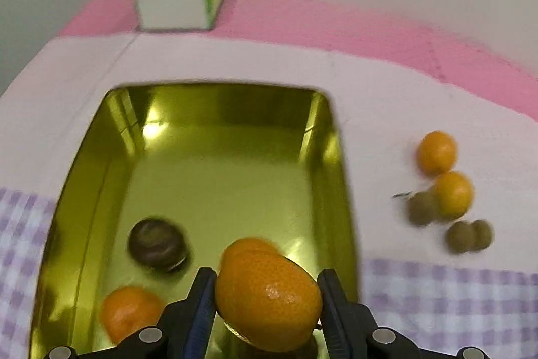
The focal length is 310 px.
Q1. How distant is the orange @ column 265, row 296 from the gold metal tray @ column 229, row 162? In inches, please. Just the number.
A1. 6.1

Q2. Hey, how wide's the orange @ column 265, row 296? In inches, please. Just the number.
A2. 1.5

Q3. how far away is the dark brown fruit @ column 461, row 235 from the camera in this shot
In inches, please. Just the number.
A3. 7.9

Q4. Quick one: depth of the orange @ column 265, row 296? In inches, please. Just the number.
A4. 3.8

